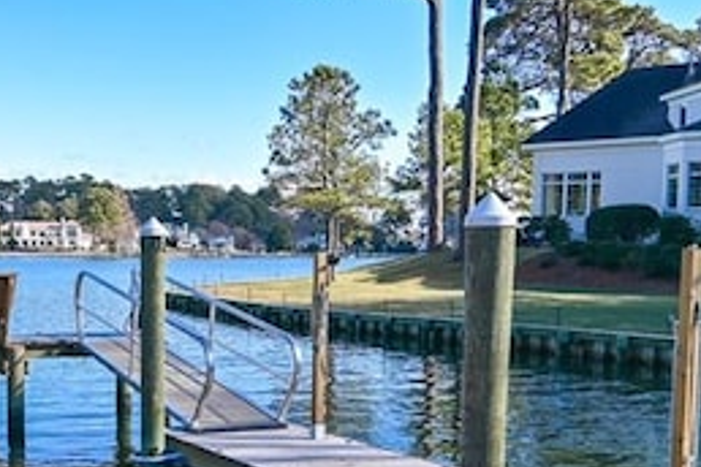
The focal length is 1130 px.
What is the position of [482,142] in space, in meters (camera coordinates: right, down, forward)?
(4.98, -3.40, 45.16)

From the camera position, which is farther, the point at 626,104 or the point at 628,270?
the point at 626,104

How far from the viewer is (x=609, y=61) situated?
151ft

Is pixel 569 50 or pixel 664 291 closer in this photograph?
pixel 664 291

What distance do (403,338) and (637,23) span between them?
30.9m

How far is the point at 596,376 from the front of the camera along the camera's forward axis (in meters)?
17.8

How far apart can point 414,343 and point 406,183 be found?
118 feet

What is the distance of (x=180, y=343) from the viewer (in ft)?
86.8

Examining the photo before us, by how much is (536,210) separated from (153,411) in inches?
1084

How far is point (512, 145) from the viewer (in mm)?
46671

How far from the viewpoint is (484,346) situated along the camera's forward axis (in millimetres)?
5793

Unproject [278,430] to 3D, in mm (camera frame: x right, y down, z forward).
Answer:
(-620, 1703, 9662)

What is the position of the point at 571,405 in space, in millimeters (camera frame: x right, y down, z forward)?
(2843, 2251, 14868)

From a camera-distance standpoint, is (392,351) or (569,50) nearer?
(392,351)

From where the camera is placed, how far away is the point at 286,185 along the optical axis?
5627 centimetres

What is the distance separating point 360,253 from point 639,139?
2646 cm

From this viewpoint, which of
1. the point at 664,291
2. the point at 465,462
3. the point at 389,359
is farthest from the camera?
the point at 664,291

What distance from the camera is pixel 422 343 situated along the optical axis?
2258cm

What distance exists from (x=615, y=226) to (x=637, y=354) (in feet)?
42.1

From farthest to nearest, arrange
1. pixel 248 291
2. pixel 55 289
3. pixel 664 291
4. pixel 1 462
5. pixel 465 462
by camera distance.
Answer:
pixel 55 289
pixel 248 291
pixel 664 291
pixel 1 462
pixel 465 462

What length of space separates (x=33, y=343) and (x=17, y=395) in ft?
2.82

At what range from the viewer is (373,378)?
18.0 meters

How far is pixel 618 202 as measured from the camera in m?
33.8
